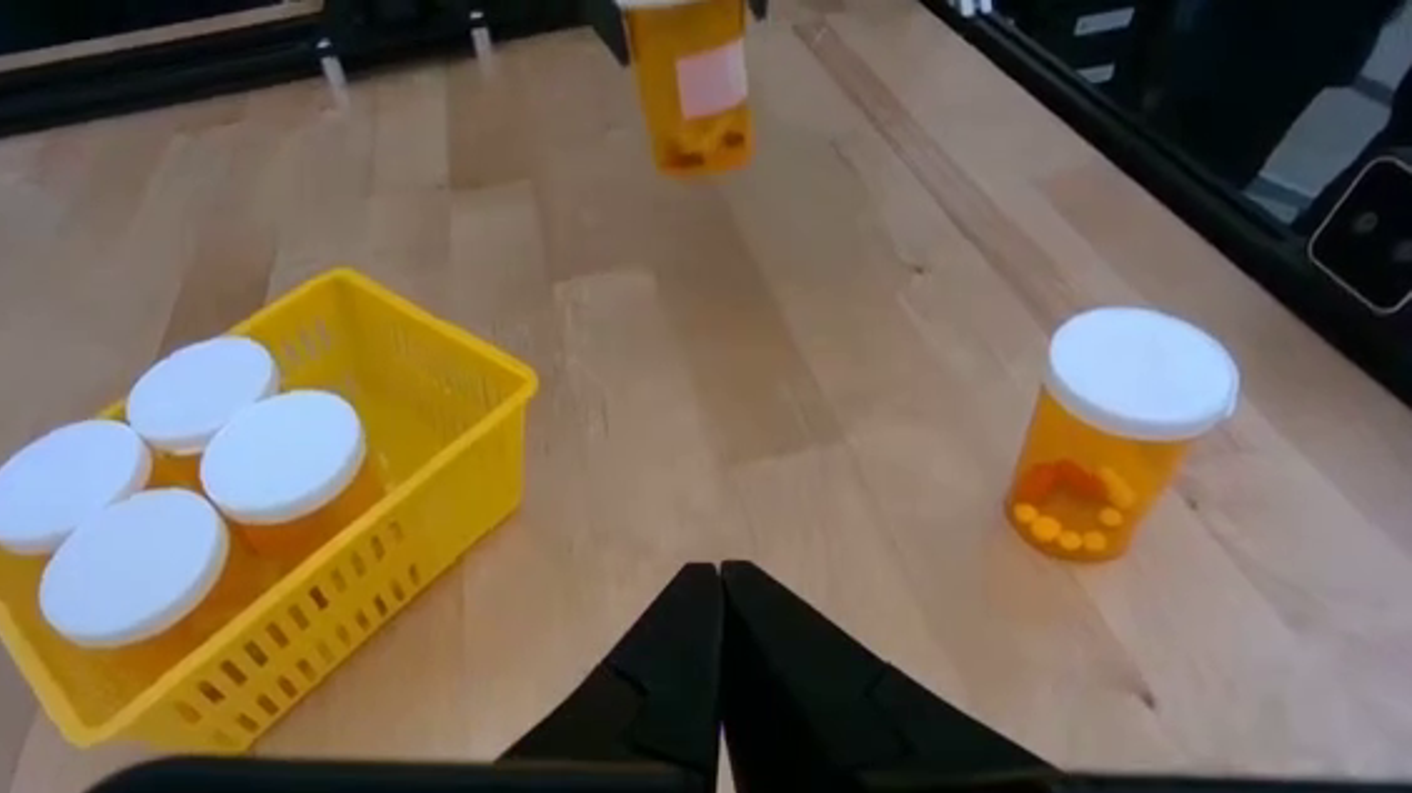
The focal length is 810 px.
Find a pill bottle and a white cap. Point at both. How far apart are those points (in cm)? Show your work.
Pill bottle: pixel (1142, 373), depth ≈ 20.7 cm
White cap: pixel (78, 466), depth ≈ 22.3 cm
Offset in the image plane ≈ 28.5 cm
Depth offset = 22.3 − 20.7 = 1.6 cm
Total distance = √(offset in the image plane² + depth offset²) = √(28.5² + 1.6²) = 28.5 cm
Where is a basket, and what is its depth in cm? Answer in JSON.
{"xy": [436, 388], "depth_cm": 29.1}
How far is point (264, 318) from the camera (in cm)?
28.2
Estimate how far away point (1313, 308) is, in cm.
30.2
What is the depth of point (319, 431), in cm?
22.2
